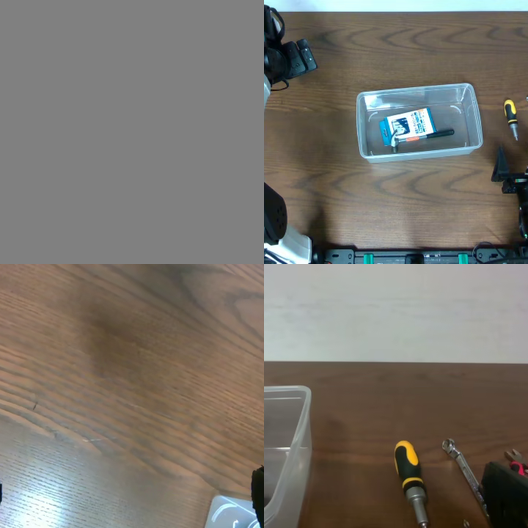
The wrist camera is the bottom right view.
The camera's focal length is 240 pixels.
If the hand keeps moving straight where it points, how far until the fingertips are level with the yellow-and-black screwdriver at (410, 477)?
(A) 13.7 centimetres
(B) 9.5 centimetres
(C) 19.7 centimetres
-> A
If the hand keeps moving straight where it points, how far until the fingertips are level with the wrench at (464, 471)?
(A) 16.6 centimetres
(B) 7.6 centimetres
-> A
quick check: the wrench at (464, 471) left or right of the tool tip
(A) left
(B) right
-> B
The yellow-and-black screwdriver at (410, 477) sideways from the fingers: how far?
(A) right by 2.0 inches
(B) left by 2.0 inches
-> A
